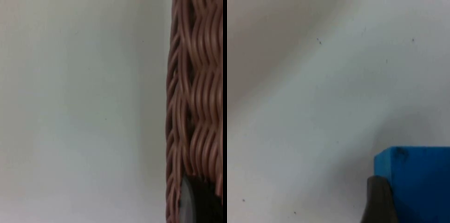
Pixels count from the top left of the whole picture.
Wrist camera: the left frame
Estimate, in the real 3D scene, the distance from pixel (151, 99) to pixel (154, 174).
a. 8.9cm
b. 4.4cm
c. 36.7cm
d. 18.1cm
a. 8.9cm
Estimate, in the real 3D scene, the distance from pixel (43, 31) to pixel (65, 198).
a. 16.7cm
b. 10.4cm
a. 16.7cm
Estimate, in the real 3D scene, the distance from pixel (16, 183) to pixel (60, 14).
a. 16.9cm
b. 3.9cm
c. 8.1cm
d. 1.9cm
a. 16.9cm
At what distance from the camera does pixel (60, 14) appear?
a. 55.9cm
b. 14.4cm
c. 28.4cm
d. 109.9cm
c. 28.4cm
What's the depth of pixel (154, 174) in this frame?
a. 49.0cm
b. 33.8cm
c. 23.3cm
b. 33.8cm
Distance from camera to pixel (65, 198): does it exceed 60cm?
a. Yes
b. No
b. No
